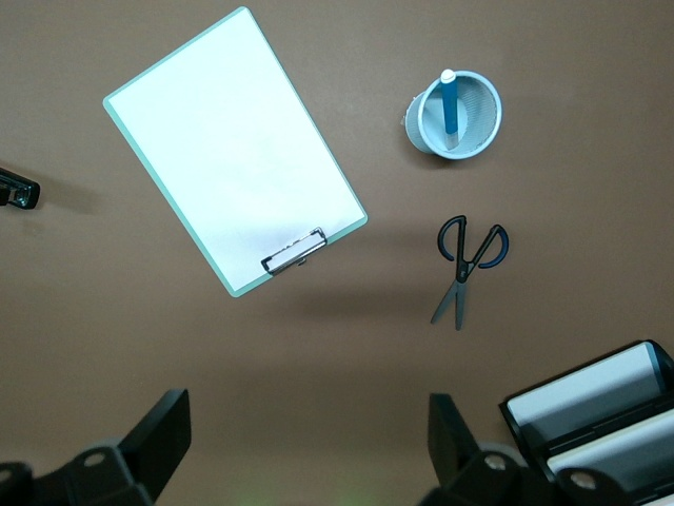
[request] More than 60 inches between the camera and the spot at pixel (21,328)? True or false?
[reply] false
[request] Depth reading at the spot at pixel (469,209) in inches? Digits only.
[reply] 21.7
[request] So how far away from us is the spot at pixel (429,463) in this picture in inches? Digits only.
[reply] 25.0
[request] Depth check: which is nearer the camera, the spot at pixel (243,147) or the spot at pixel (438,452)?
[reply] spot at pixel (438,452)
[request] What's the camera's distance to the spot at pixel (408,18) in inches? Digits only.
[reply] 19.7
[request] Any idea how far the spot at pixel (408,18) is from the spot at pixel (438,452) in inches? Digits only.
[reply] 20.3
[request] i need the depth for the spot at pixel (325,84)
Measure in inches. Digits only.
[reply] 20.4
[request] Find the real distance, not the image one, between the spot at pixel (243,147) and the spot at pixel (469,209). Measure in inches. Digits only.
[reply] 12.3
